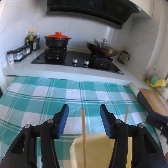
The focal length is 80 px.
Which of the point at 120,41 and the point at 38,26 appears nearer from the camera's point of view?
the point at 38,26

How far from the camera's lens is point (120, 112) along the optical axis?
36.7 centimetres

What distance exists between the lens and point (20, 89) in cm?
33.8

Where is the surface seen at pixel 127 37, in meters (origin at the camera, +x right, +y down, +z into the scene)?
(0.596, -0.643, 0.856)

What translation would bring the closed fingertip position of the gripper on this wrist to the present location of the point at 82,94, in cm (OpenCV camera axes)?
(-0.8, 1.6, 29.1)

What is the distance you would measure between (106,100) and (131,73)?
54.7 centimetres

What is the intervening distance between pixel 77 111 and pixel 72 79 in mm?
223

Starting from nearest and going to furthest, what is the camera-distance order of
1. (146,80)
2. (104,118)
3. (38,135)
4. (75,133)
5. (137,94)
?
1. (38,135)
2. (104,118)
3. (75,133)
4. (137,94)
5. (146,80)

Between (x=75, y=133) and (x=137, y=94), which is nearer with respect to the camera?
(x=75, y=133)

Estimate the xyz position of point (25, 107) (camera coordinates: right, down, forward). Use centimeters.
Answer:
(-26.1, 10.1, 27.1)

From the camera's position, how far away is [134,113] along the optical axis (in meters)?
0.37

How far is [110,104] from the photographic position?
0.39 meters

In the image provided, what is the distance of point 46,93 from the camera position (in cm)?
36.9

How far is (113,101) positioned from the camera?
0.42m

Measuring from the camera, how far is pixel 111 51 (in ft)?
1.94

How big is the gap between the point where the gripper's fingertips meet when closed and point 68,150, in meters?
0.19

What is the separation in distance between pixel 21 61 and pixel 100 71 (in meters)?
0.64

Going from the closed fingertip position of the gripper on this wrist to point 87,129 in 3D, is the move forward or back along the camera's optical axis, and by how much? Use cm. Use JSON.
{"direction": "forward", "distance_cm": 13.8}

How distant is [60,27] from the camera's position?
0.73 meters

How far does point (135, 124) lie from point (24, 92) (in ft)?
1.94

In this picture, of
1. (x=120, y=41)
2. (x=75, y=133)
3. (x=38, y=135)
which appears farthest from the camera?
(x=120, y=41)

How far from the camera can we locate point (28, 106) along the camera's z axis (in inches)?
11.13

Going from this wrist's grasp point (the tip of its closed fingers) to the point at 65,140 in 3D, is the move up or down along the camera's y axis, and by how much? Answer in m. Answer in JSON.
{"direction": "down", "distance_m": 0.154}

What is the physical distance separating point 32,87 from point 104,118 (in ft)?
1.36

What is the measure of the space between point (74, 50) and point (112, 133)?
95.7 centimetres

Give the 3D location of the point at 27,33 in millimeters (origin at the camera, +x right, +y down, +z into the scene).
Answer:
(-625, -558, 581)
